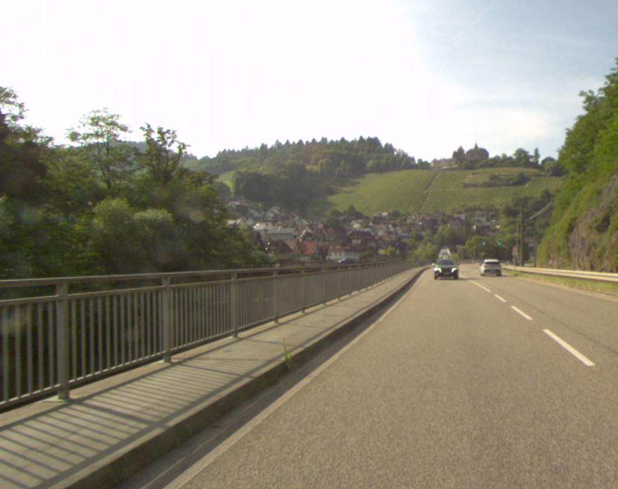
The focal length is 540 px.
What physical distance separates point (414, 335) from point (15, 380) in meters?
7.85

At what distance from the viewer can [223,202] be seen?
84966 mm

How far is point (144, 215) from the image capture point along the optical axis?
57.9 meters

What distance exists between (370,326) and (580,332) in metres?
5.43

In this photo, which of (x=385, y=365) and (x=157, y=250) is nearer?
(x=385, y=365)

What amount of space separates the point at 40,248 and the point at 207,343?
36.3 meters

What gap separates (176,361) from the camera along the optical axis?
8.27m

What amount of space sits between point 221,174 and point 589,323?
71.8 metres

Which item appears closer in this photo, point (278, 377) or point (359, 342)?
point (278, 377)

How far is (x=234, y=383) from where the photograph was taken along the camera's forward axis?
24.0ft

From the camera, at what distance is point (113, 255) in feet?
171

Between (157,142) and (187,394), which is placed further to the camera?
(157,142)

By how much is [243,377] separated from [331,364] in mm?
2019

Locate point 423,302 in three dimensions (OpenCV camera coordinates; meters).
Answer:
(4.50, 2.24, 20.36)

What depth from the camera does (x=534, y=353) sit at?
8.48 m

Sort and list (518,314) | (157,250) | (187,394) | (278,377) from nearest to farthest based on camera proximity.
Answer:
1. (187,394)
2. (278,377)
3. (518,314)
4. (157,250)

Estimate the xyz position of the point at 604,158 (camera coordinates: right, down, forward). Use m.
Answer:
(32.15, -9.55, 53.22)

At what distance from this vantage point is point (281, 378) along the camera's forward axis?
7.71m

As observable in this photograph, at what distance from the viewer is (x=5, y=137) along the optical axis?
155 ft

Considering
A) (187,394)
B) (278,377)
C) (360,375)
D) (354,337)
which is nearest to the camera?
(187,394)

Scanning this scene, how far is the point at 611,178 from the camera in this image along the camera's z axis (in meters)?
48.9

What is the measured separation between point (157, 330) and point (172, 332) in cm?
32

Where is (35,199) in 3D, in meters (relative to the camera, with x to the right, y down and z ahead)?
(-20.47, -3.39, 51.43)
